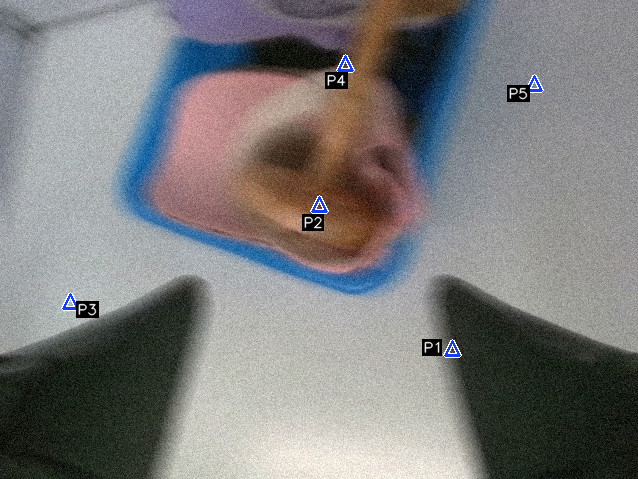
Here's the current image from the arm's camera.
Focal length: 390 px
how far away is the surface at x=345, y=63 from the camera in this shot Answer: Its depth is about 0.360 m.
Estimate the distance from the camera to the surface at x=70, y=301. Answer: It's about 0.570 m away.
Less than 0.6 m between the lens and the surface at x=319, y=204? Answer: Yep.
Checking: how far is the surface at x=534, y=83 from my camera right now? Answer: The surface at x=534, y=83 sits about 0.420 m away.
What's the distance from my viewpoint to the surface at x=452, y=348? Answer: The surface at x=452, y=348 sits about 0.131 m away.
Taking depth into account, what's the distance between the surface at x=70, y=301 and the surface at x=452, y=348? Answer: The distance is about 0.607 m.
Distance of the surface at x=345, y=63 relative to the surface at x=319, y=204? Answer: Just about 0.146 m.
